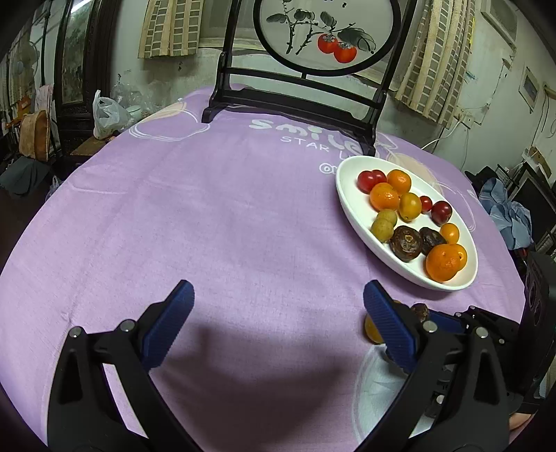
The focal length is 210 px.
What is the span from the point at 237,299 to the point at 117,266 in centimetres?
11.2

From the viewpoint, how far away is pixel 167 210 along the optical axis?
200 mm

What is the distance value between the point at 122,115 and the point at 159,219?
97.5 centimetres

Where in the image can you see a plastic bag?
(107, 116)

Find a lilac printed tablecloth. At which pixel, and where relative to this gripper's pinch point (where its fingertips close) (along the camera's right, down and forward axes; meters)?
(226,208), offset (-0.054, -0.048, 0.091)

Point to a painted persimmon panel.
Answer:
(326, 31)

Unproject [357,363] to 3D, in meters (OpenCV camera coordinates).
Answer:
(0.064, 0.115, 0.137)

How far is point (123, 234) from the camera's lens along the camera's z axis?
16.8 cm

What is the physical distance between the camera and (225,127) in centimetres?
35.9

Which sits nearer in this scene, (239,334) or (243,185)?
(239,334)

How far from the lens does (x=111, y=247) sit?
155 mm

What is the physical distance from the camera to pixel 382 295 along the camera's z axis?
93 millimetres

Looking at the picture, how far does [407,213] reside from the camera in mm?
257

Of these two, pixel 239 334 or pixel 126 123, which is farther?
pixel 126 123

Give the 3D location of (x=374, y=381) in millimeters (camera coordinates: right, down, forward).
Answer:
(79, 131, 126)

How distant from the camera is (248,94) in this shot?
1.339 feet

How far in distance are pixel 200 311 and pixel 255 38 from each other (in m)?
1.11

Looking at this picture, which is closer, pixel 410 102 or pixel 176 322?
pixel 176 322

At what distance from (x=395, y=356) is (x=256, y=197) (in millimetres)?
210

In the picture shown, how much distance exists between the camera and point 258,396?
109 mm
